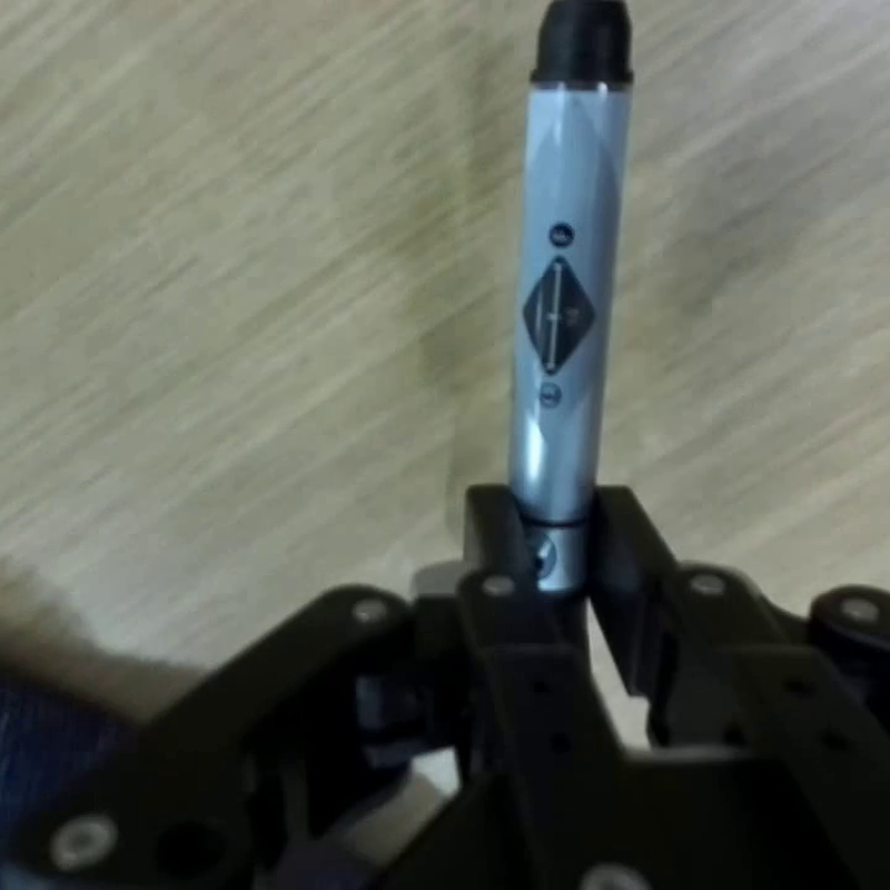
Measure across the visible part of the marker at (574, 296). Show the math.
Actual size ≈ 1.5 cm
Endpoints: (517, 291), (612, 300)
Size in pixels = sqrt((612 - 517)^2 + (300 - 291)^2) = 95 px
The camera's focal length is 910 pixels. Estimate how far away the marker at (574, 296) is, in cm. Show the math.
Depth = focal length * actual size / size in pixels = 910 * 1.5 / 95 = 14.4 cm
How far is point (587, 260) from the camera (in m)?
0.14
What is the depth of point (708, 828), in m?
0.09
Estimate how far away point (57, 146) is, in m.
0.18
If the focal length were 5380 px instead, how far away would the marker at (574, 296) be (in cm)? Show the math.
Depth = focal length * actual size / size in pixels = 5380 * 1.5 / 95 = 84.9 cm
